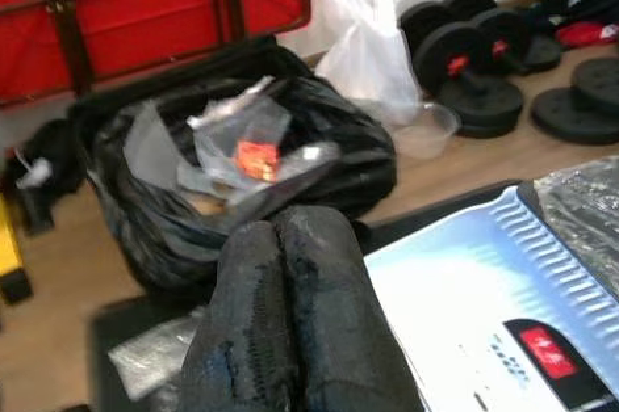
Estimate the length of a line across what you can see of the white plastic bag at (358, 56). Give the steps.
Physical span ~ 21.6 cm
Edge pixels: (318, 65), (406, 47)
Apparent span = sqrt((406 - 318)**2 + (65 - 47)**2) = 90 px
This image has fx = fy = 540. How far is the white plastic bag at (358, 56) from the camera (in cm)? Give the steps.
Distance = focal length * physical span / apparent span = 540 * 21.6 / 90 = 129.6 cm
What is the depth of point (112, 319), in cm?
95.5
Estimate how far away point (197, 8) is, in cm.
127.5
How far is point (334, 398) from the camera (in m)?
0.06
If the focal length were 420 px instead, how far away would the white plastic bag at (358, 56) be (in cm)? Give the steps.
Distance = focal length * physical span / apparent span = 420 * 21.6 / 90 = 100.8 cm
